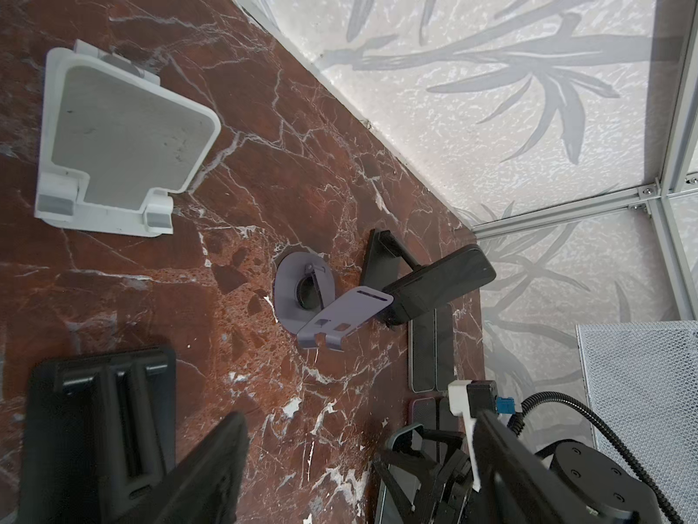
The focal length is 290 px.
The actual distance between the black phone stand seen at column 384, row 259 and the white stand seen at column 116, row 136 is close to 329 millimeters.
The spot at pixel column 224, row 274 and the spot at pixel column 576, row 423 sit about 745 millimeters from each other.
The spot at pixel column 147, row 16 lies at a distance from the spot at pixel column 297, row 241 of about 210 millimeters.
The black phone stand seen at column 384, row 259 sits 430 millimeters from the camera.
